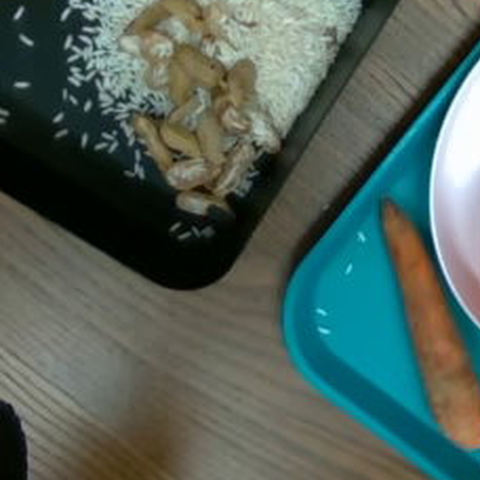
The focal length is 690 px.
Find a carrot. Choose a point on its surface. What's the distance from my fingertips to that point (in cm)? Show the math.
Where the fingertips would meet: pixel (265, 439), depth ≈ 9.5 cm
Carrot: pixel (460, 405), depth ≈ 31.4 cm
Forward = object depth − fingertip depth = 31.4 − 9.5 = 21.9 cm
Right of the fingertips ≈ 8.7 cm
Down from the fingertips ≈ 6.2 cm
Distance = √(forward² + right² + down²) = √(21.9² + 8.7² + 6.2²) = 24.4 cm
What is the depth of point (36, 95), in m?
0.319
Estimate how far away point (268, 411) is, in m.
0.348
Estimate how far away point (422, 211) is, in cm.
32.4
